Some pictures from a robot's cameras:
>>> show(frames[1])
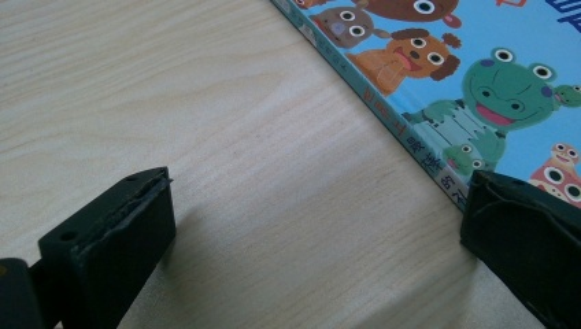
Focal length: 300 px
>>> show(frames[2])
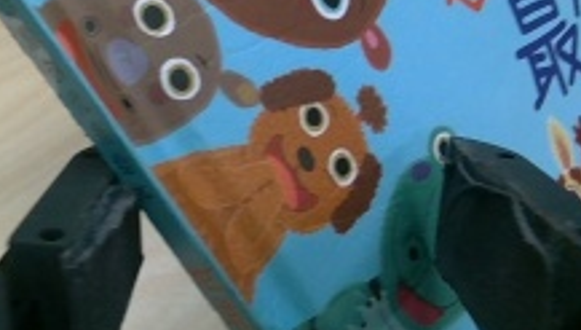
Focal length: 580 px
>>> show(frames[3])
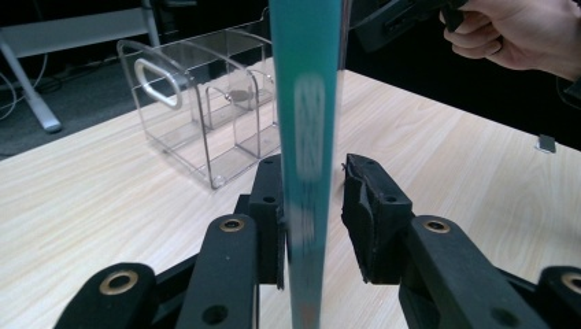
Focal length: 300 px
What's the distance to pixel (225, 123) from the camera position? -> From where the picture was taken, pixel (225, 123) is about 0.468 meters away.
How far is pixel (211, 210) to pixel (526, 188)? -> The real-world distance between pixel (211, 210) and pixel (526, 188) is approximately 0.402 meters.
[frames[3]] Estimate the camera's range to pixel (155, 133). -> From the lens, pixel (155, 133) is about 0.405 meters away.
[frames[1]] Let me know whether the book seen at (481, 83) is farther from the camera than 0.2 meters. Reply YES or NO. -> NO.
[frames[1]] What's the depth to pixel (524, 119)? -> The estimated depth of pixel (524, 119) from the camera is 0.102 meters.
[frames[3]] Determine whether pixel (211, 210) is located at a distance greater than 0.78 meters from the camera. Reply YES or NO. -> NO.
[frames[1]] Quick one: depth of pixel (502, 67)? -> The depth of pixel (502, 67) is 0.121 meters.
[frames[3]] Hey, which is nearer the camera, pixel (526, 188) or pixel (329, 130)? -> Between pixel (526, 188) and pixel (329, 130), the one that comes first in depth is pixel (329, 130).
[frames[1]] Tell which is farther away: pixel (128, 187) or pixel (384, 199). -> Of pixel (128, 187) and pixel (384, 199), the more distant from the viewpoint is pixel (384, 199).
